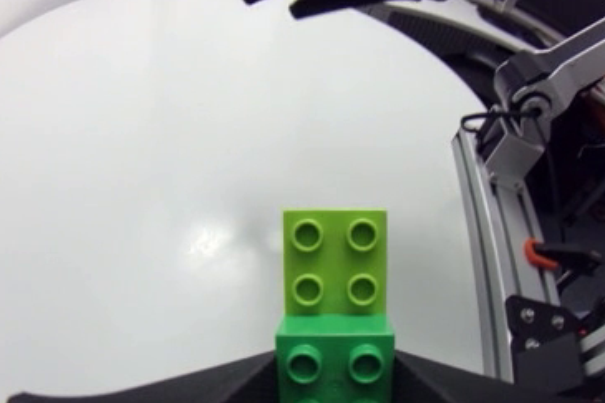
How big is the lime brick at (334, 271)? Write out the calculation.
Actual size ≈ 2.9 cm
Edges: (334, 211), (334, 312)
Size in pixels = 312 - 211 = 101 px
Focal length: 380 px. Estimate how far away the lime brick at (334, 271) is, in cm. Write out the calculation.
Distance = focal length × actual size / size in pixels = 380 × 2.9 / 101 = 10.9 cm
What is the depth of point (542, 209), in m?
1.769
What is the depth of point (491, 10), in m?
1.344
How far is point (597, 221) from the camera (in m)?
1.905
